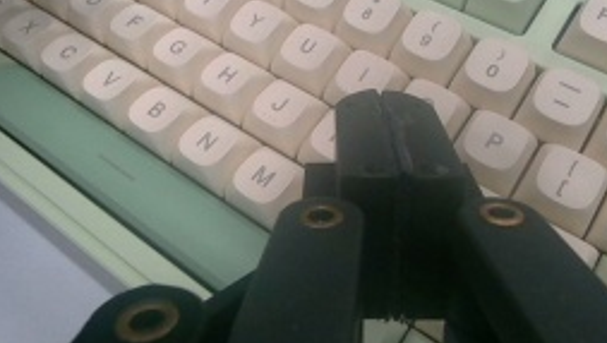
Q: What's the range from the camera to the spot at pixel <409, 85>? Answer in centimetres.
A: 13.6 centimetres
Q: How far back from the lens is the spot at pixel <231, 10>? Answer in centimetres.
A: 15.6 centimetres
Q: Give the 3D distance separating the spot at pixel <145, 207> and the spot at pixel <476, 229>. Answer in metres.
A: 0.092 metres
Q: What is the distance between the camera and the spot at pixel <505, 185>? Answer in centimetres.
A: 12.1 centimetres
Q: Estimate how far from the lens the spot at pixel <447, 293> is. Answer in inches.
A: 3.0 inches
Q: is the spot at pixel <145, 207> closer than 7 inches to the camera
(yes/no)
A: Yes
